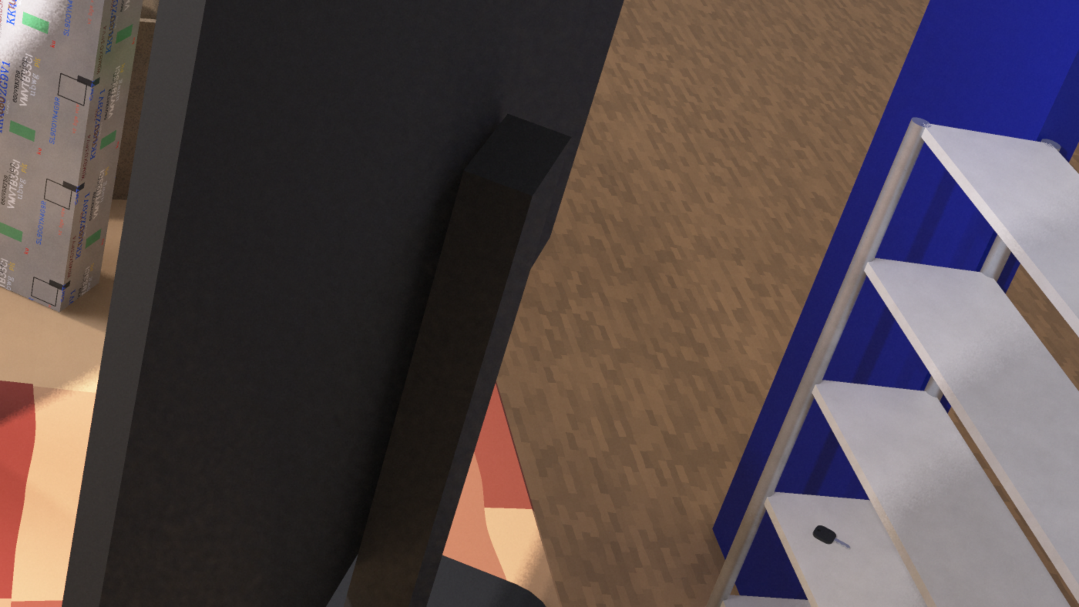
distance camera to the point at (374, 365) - 0.556 m
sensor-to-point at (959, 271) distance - 1.893 m
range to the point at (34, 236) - 0.908 m
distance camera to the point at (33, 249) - 0.912 m
